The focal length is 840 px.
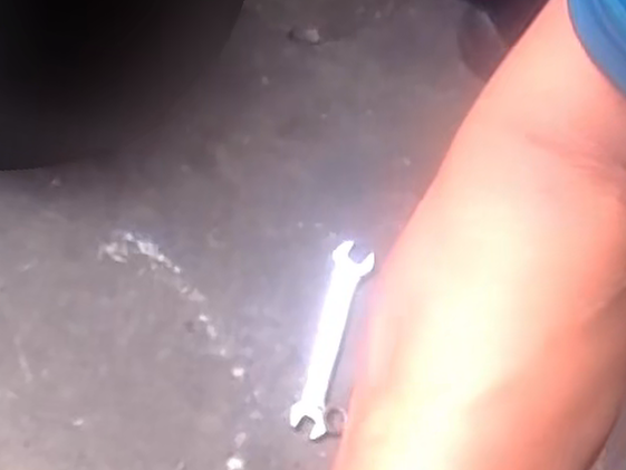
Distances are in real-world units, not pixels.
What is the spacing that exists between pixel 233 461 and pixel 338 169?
0.774 feet

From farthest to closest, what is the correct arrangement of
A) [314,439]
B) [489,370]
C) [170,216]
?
1. [170,216]
2. [314,439]
3. [489,370]

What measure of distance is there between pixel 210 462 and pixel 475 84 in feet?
1.18

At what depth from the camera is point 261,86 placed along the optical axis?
691 millimetres

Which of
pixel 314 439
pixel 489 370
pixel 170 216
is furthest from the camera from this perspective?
pixel 170 216

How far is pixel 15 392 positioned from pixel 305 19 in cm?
37.7

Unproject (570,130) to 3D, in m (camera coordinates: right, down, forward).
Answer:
(0.076, -0.031, 0.251)

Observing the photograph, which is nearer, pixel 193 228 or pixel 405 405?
pixel 405 405

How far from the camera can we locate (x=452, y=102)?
679mm

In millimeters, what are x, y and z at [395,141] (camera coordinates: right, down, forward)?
(66, -75, 676)

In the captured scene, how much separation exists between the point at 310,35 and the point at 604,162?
48.4 centimetres

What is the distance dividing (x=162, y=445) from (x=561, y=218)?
42.7 cm

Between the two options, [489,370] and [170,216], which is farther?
[170,216]

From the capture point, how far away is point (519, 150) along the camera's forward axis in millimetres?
260

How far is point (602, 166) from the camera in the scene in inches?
9.89

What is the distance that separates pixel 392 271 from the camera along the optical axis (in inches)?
11.07

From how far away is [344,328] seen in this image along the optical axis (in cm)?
62.6

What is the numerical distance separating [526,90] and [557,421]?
100 millimetres

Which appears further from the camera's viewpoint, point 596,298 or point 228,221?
point 228,221

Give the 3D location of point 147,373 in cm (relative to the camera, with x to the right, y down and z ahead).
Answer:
(-12.3, 10.3, 62.6)

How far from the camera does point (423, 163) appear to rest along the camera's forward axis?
676mm

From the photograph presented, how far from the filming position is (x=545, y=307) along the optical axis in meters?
0.25

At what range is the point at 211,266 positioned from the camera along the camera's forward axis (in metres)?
0.65
